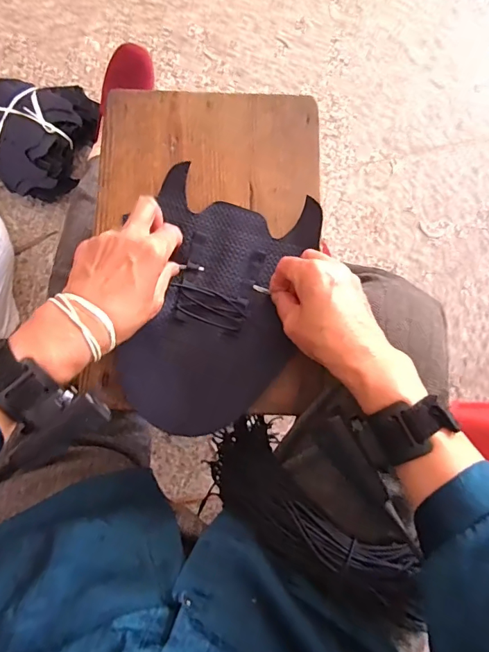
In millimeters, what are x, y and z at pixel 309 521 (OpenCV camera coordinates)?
(52, 160, 390)

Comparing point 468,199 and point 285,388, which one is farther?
point 468,199

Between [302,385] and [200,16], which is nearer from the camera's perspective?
[302,385]

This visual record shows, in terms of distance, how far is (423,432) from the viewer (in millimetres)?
303

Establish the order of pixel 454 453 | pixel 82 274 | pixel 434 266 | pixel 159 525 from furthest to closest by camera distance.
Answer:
pixel 434 266 > pixel 159 525 > pixel 82 274 > pixel 454 453

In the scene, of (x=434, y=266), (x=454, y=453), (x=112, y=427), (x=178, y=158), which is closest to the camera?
(x=454, y=453)

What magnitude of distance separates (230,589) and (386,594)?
0.393ft

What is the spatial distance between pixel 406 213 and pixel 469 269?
16.3 centimetres

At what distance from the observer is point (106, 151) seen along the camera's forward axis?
44.7cm

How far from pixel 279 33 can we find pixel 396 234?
50.0cm

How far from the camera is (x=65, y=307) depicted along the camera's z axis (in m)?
0.32

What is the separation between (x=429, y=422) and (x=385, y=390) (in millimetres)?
33

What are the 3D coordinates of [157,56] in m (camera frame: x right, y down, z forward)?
(-0.187, -0.575, 0.898)

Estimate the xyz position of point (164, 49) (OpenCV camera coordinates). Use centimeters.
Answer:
(-17.1, -59.2, 90.1)

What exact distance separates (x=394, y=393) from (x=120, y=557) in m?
0.26

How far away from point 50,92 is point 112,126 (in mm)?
453

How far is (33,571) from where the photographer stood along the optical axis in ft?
1.27

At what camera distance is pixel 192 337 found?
43.5 cm

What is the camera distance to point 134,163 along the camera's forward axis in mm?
450

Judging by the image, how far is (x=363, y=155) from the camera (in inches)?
35.76

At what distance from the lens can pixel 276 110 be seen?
0.47 meters

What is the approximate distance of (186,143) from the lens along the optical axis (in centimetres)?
45.4

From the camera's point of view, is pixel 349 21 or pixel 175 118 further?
pixel 349 21
